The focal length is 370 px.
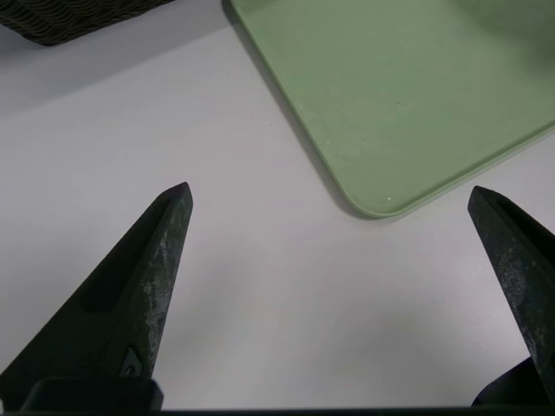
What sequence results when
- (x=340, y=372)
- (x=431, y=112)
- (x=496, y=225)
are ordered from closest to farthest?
(x=496, y=225) < (x=340, y=372) < (x=431, y=112)

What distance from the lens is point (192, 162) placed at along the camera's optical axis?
30.9cm

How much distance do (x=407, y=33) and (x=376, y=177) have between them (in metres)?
0.148

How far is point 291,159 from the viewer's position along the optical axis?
1.014 feet

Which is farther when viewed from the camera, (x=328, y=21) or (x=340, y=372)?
(x=328, y=21)

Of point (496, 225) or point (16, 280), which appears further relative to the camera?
point (16, 280)

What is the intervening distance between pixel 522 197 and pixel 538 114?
0.269 feet

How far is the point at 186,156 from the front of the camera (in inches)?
12.23

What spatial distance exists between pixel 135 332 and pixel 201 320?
206 millimetres

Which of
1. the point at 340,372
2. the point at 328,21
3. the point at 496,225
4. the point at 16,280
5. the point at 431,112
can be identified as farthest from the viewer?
the point at 328,21

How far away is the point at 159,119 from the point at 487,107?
0.285 meters

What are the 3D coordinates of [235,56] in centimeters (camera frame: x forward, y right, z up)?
(33.6, -3.7, 13.5)

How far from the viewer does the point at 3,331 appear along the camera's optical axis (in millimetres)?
277

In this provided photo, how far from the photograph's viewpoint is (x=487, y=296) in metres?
0.276

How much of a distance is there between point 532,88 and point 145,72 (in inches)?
13.64

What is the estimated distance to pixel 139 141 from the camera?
315 mm

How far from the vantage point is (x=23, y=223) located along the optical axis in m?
0.298

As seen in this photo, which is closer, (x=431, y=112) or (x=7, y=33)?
(x=431, y=112)

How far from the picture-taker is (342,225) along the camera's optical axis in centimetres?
29.3

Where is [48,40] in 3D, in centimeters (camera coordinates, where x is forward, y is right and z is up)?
(33.0, -19.5, 14.3)

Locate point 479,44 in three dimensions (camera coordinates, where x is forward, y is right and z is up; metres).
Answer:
(0.335, 0.189, 0.153)

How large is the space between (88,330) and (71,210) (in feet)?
0.856

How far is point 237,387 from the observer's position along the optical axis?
0.865 ft
